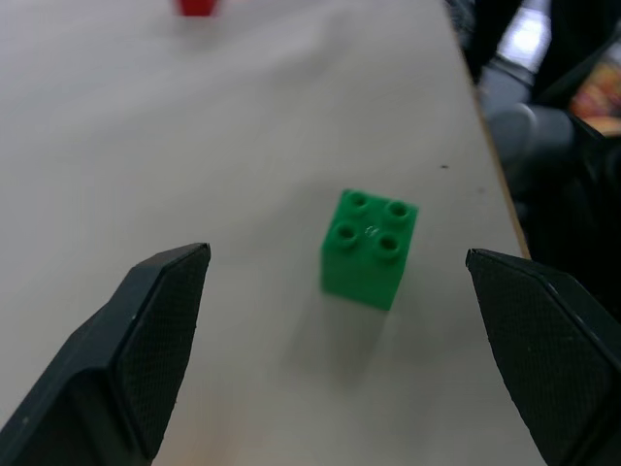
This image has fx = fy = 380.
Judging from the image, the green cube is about 4.3cm long.
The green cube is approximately 3.0cm in width.
